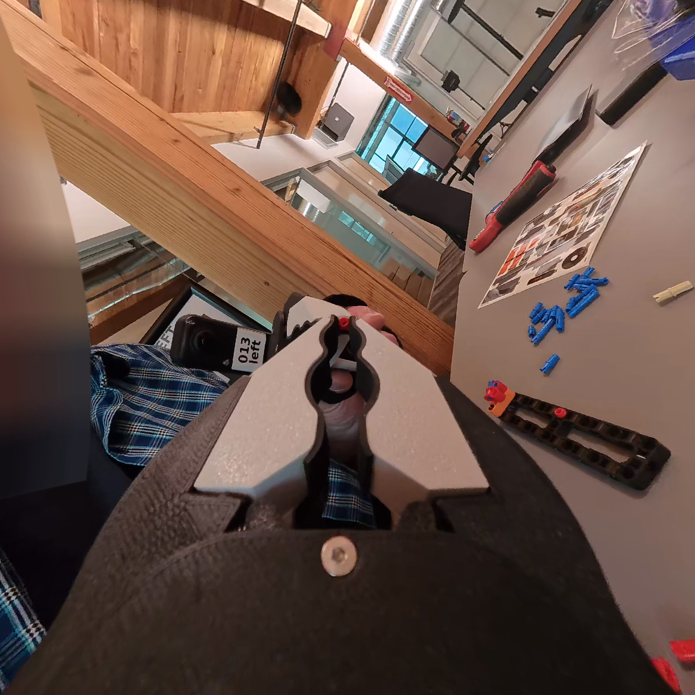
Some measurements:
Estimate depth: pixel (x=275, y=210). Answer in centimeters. 61.6 cm.
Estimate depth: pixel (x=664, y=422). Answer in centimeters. 14.3 cm.
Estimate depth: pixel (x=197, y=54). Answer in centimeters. 291.1 cm.
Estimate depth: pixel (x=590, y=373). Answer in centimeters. 19.4 cm.
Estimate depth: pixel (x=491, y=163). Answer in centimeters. 115.5 cm.
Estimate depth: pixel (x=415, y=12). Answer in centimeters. 476.6 cm.
